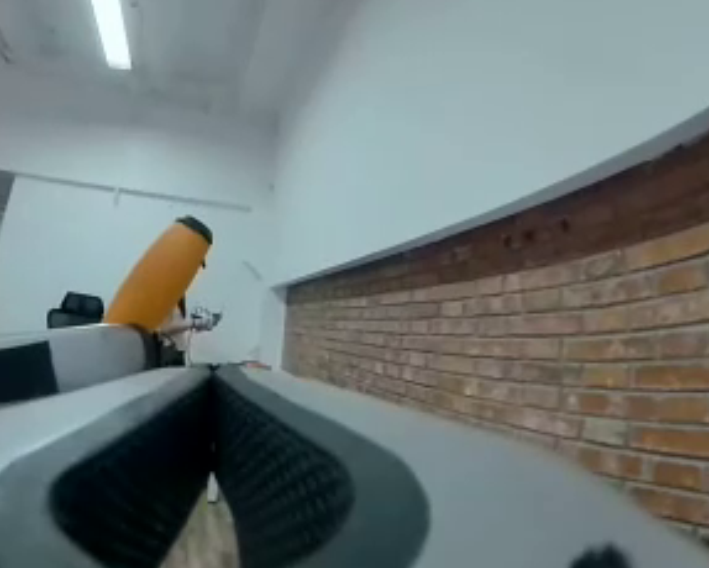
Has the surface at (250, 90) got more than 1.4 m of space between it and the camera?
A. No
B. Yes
B.
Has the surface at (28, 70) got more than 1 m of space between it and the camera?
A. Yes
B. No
A.
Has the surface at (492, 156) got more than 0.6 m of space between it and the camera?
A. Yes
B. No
A.
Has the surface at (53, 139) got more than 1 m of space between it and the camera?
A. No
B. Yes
B.
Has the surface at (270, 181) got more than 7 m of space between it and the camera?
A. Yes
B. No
B.
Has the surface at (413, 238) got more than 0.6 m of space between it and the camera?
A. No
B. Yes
B.
